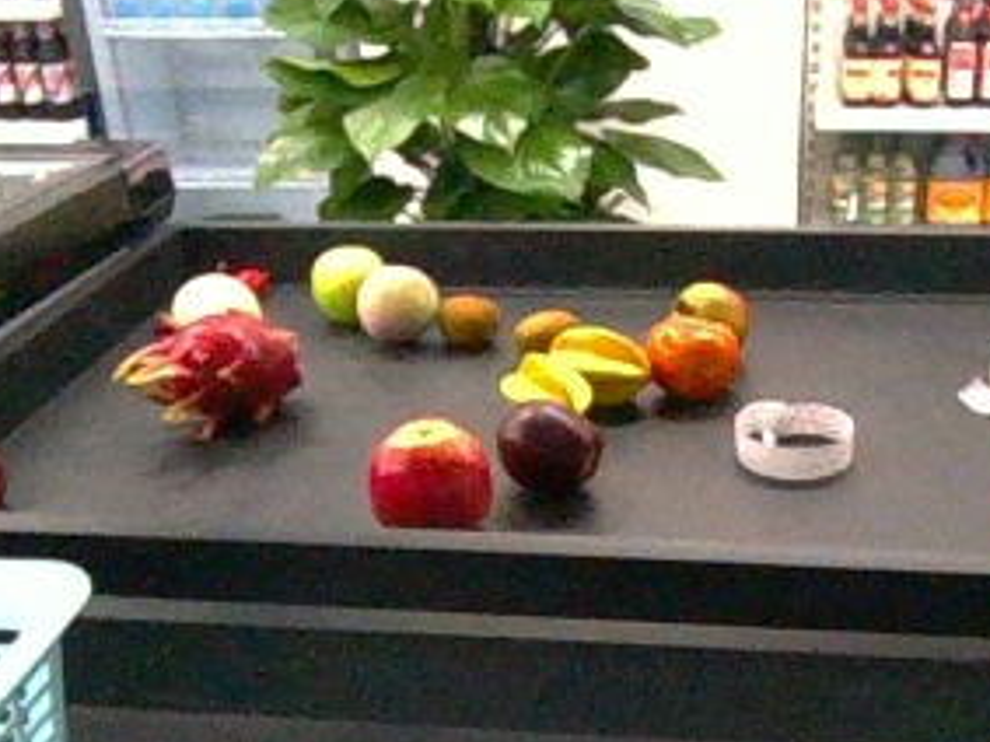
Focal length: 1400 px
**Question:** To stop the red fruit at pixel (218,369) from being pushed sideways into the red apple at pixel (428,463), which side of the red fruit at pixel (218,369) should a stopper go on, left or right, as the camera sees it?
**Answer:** Right

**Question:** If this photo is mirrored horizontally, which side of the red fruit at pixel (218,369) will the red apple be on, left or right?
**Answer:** Left

